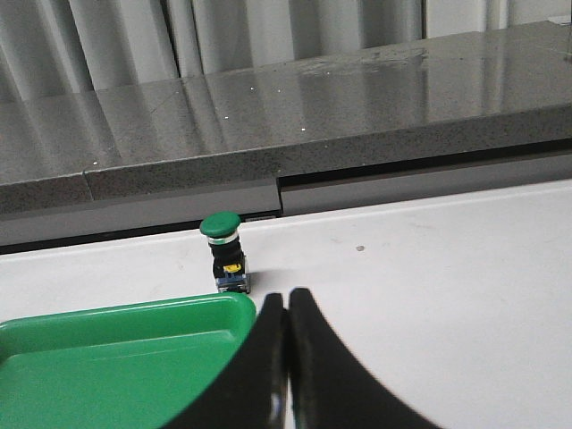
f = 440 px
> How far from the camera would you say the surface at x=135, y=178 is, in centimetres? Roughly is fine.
Looks like 53 cm.
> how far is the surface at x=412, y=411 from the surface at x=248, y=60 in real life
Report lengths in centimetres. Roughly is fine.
About 115 cm, straight-line.
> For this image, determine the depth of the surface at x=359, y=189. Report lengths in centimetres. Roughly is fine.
The surface at x=359, y=189 sits about 55 cm away.
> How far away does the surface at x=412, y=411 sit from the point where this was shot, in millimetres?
I'd estimate 64 mm.
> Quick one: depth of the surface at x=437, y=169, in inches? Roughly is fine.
21 in, roughly.
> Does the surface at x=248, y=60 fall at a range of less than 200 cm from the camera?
yes
